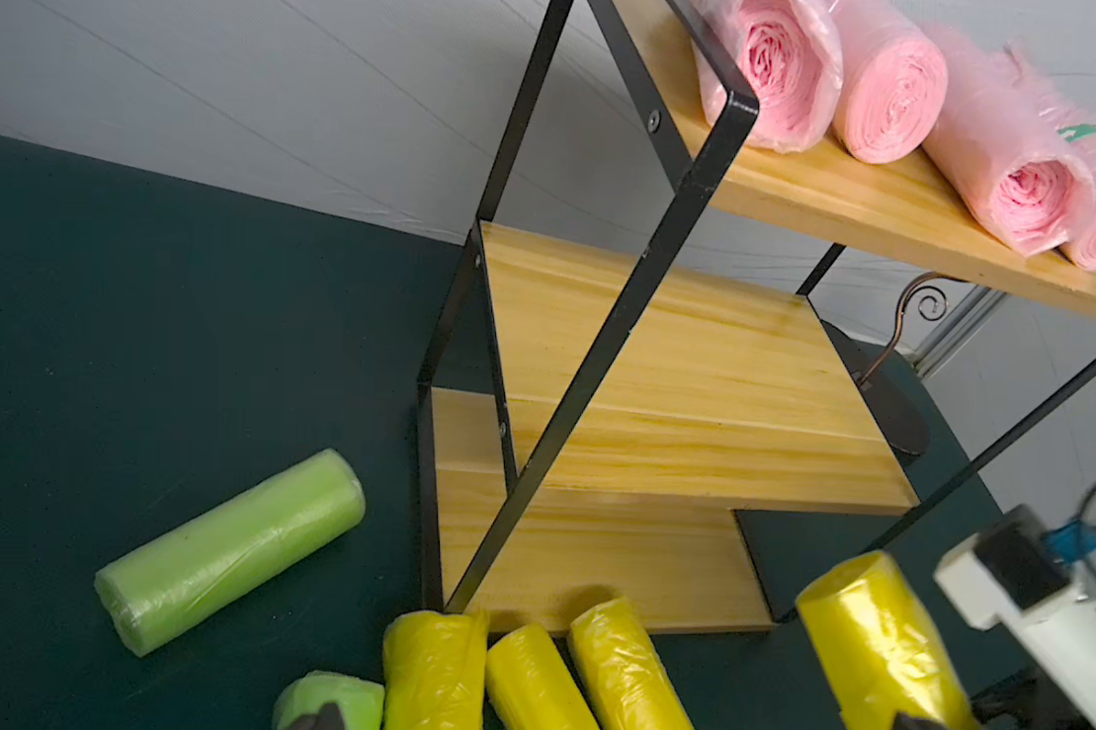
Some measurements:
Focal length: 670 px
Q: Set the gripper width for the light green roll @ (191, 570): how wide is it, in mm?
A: 48 mm.
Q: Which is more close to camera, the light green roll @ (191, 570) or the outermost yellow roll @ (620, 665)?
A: The light green roll.
